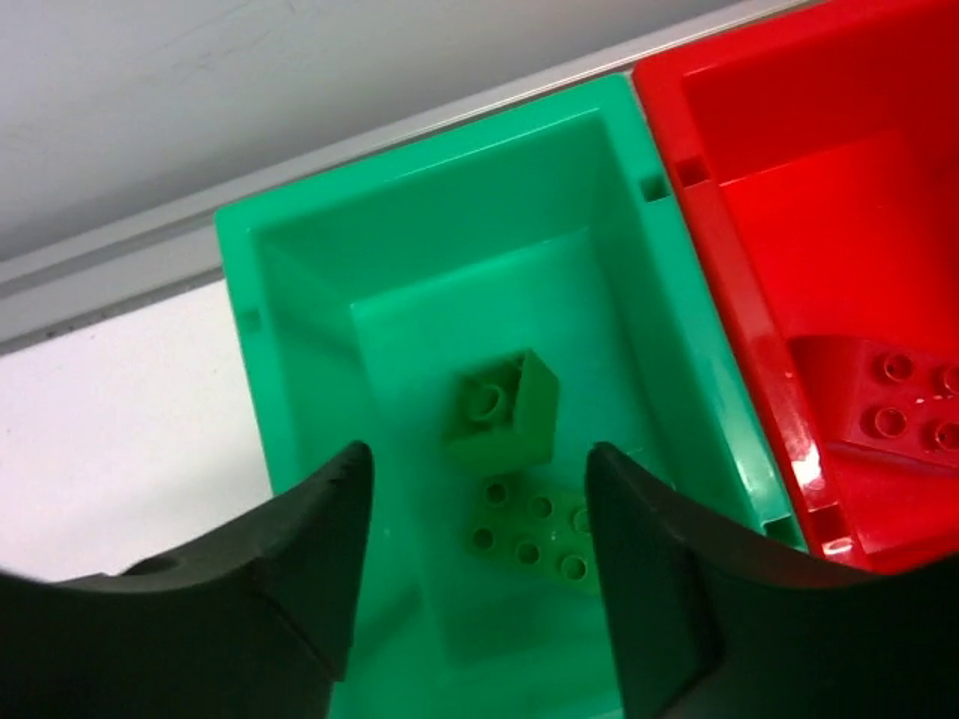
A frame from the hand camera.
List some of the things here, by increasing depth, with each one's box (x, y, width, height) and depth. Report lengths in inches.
- red toy brick: [791, 337, 168, 132]; 6.6 in
- green toy brick: [444, 351, 115, 127]; 7.4 in
- green toy brick: [468, 476, 131, 119]; 8.0 in
- red plastic bin: [634, 0, 325, 572]; 8.6 in
- green plastic bin: [217, 76, 585, 643]; 8.8 in

